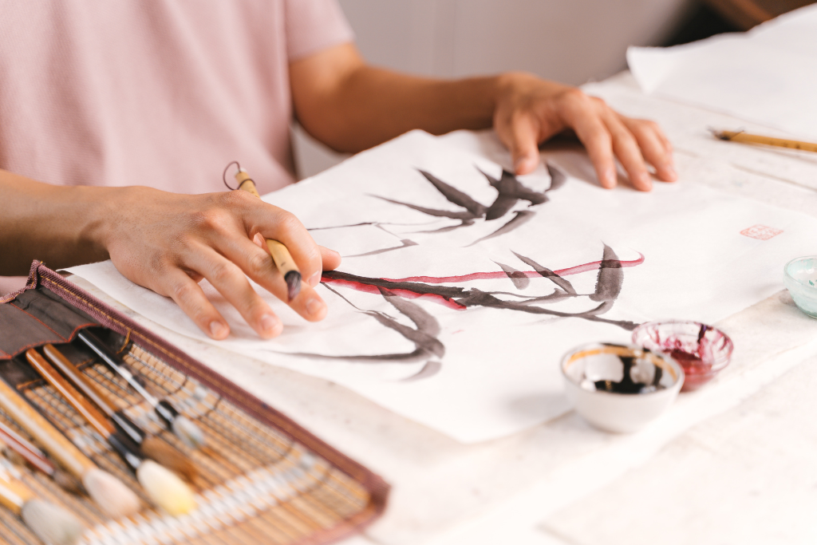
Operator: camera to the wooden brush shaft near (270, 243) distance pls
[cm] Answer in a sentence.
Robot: The z-distance from the camera to the wooden brush shaft near (270, 243) is 84.8 centimeters.
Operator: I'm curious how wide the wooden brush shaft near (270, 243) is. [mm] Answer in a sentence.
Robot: The wooden brush shaft near (270, 243) is approximately 9 millimeters in width.
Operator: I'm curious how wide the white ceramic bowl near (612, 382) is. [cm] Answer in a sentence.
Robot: The width of the white ceramic bowl near (612, 382) is 8.4 centimeters.
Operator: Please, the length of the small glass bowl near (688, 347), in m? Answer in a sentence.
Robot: The estimated length of the small glass bowl near (688, 347) is 0.079 meters.
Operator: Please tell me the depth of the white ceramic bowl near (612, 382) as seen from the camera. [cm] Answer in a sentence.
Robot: The white ceramic bowl near (612, 382) appears at a camera distance of 71.0 centimeters.
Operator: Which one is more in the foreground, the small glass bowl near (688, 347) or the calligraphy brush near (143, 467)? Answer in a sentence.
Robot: From the camera's viewpoint, the closer of the small glass bowl near (688, 347) and the calligraphy brush near (143, 467) is the calligraphy brush.
